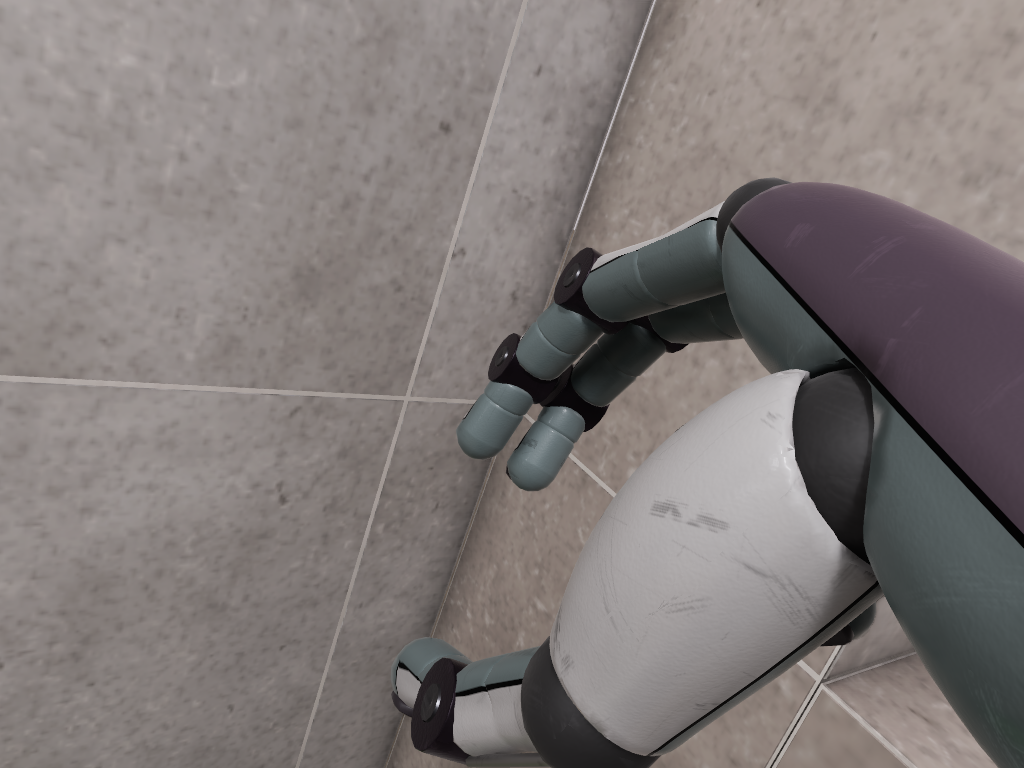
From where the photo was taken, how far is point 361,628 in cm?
66.1

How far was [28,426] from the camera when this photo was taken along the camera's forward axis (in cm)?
43.6

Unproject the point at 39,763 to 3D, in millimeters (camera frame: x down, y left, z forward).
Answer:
(279, 347, 547)

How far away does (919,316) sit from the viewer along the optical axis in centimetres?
7.7

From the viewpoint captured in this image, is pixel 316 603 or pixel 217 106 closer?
pixel 217 106

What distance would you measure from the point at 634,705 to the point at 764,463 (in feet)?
0.121

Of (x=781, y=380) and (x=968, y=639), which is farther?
(x=781, y=380)

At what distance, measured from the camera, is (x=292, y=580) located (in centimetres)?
59.4

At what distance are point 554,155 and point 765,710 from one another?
389 millimetres

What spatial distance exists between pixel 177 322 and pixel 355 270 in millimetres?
116

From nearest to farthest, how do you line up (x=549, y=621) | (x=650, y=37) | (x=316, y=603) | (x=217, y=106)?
(x=217, y=106) → (x=650, y=37) → (x=549, y=621) → (x=316, y=603)

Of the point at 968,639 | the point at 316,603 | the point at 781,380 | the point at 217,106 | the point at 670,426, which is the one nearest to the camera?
the point at 968,639

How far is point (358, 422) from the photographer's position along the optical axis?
55.8 centimetres

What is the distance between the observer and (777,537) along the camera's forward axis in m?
0.079

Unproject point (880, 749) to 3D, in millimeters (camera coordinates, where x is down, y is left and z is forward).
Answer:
(183, -185, 373)

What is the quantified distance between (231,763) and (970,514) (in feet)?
2.393

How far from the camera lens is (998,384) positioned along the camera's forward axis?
0.066m

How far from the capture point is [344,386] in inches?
21.15

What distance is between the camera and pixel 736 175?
46.2 cm

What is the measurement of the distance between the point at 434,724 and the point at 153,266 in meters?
0.379

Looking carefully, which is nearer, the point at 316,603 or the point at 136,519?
the point at 136,519

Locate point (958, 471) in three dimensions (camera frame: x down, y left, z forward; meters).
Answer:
(0.008, -0.039, 0.064)

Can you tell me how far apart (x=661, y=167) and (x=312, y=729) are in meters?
0.577
